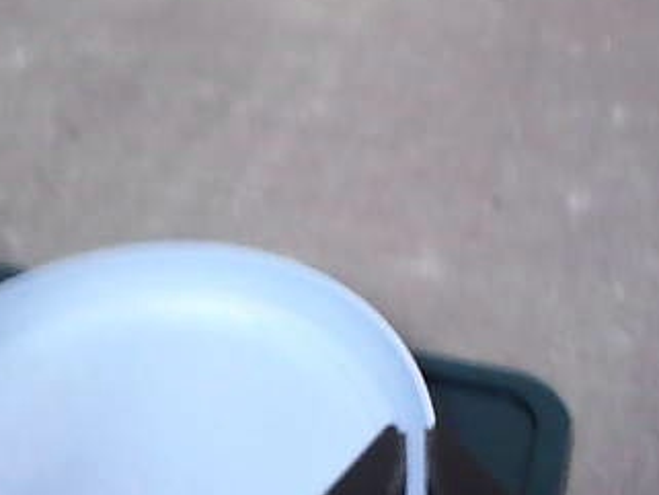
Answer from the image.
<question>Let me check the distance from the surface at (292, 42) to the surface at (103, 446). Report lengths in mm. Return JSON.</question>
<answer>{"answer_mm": 308}</answer>
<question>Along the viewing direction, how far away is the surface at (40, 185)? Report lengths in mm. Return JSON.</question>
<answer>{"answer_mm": 477}</answer>
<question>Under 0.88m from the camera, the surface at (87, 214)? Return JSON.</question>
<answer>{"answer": true}</answer>
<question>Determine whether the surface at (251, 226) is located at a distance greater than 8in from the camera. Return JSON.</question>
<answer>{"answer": true}</answer>
